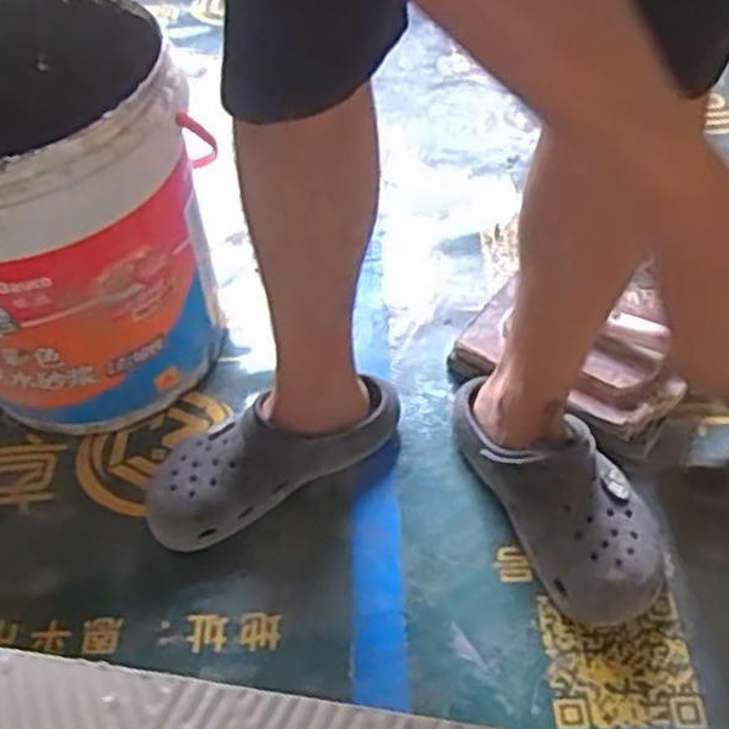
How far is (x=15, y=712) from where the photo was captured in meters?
0.340

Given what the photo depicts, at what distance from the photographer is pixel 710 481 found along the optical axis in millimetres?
388

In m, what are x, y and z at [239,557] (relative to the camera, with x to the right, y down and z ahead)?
(-0.117, 0.180, 0.776)

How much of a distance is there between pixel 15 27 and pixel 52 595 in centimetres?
56.7

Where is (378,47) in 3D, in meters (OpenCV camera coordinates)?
(0.008, -0.218, 0.587)

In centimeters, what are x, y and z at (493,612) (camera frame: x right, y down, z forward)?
(11.0, 21.5, 72.7)

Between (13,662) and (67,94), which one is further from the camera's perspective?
(67,94)

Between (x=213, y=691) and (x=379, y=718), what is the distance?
0.069 metres

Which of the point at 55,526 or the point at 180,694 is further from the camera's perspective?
the point at 55,526

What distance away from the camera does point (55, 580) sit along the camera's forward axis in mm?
770

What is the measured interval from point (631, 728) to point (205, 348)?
1.787ft

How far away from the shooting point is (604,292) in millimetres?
665

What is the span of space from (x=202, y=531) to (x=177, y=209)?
0.299 m

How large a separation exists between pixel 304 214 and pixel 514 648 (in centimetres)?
39.6

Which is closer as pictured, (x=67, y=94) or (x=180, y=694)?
(x=180, y=694)

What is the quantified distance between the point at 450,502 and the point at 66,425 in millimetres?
403

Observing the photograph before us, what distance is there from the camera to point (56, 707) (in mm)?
340

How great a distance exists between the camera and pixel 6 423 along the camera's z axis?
888mm

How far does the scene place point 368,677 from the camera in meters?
0.689

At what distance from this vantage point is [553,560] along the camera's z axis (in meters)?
0.705

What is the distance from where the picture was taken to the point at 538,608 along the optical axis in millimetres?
725
